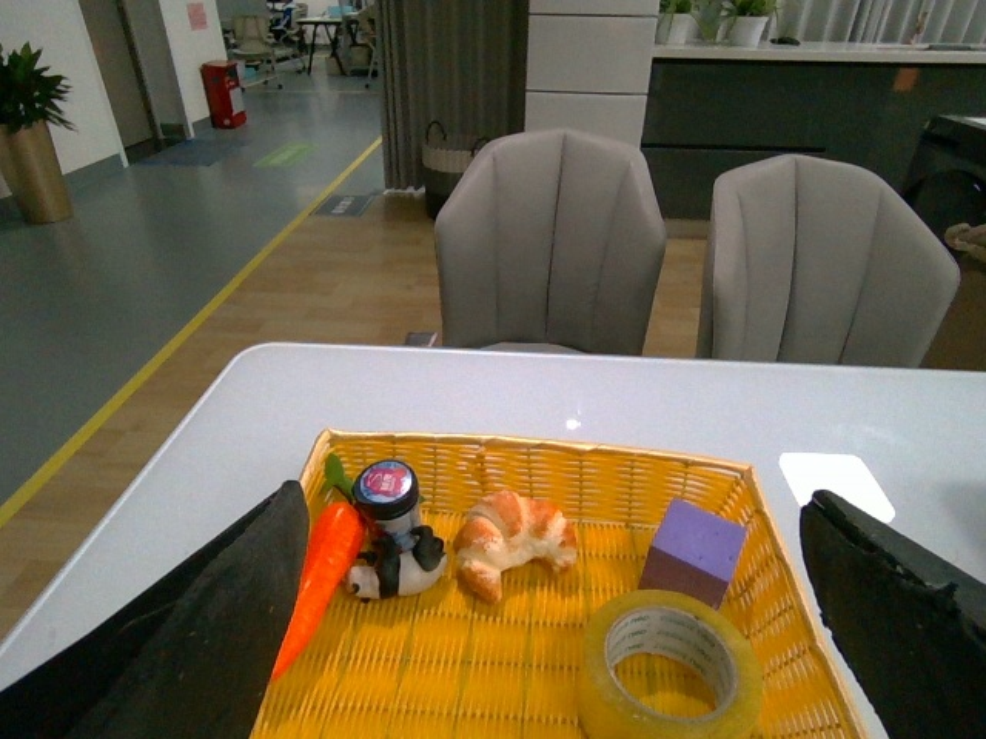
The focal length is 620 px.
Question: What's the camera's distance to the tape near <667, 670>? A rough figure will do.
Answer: 43 cm

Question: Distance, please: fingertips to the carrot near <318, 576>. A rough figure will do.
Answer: 37 cm

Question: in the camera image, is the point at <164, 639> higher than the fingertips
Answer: no

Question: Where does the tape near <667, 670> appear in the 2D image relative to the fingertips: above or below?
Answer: below

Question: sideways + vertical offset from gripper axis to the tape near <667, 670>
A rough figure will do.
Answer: 11 cm right and 32 cm down

